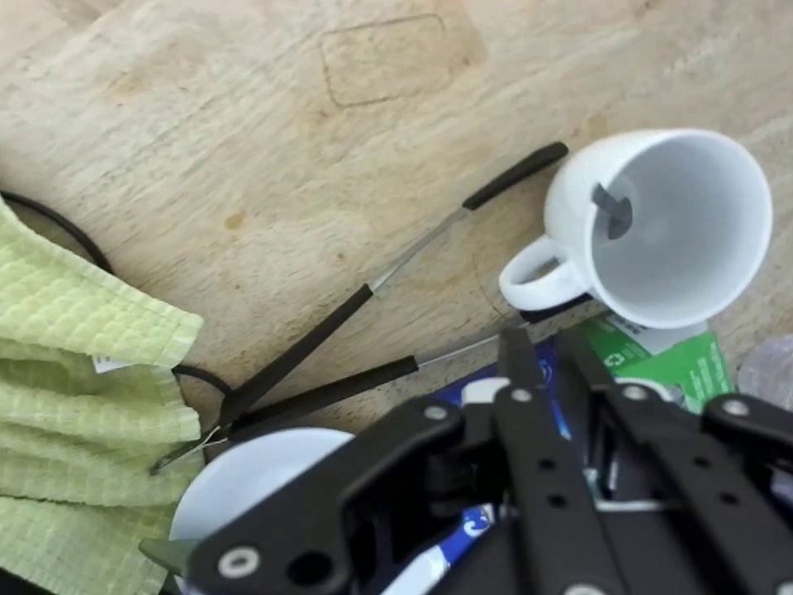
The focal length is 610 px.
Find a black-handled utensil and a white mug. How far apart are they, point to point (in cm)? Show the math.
Black-handled utensil: at (241, 399), depth ~ 36.9 cm
White mug: at (652, 245), depth ~ 36.3 cm
Difference in the image plane ~ 26.5 cm
Depth difference = 36.9 - 36.3 = 0.6 cm
Straight-line distance = sqrt(difference in the image plane**2 + depth difference**2) = sqrt(26.5**2 + 0.6**2) = 26.5 cm
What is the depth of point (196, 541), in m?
0.371
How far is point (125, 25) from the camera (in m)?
0.325
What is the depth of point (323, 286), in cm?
38.1
